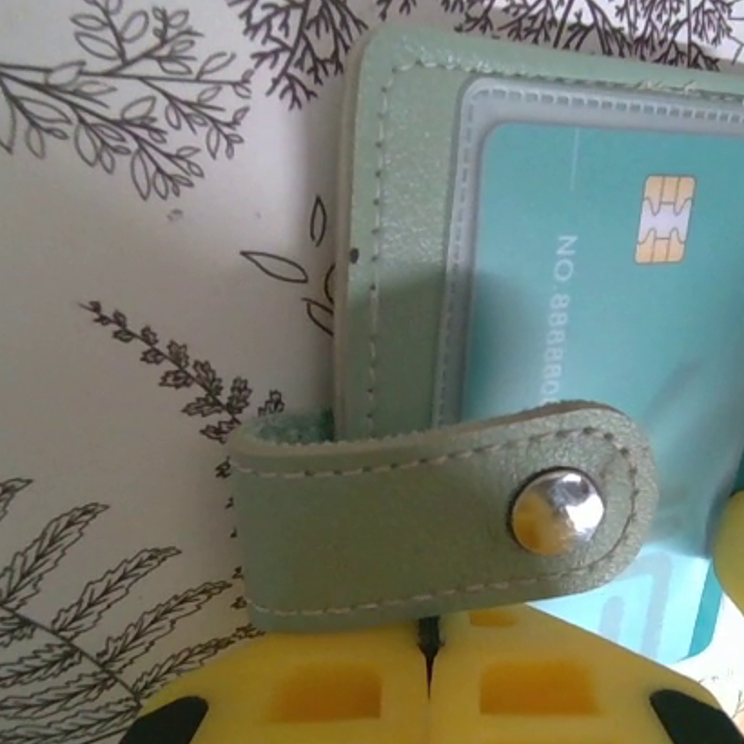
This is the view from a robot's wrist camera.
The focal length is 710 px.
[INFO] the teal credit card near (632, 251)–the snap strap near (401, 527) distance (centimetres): 5
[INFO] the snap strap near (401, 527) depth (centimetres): 7
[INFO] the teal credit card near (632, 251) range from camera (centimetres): 9
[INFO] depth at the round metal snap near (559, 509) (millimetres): 72
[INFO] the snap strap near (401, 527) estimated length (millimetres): 43
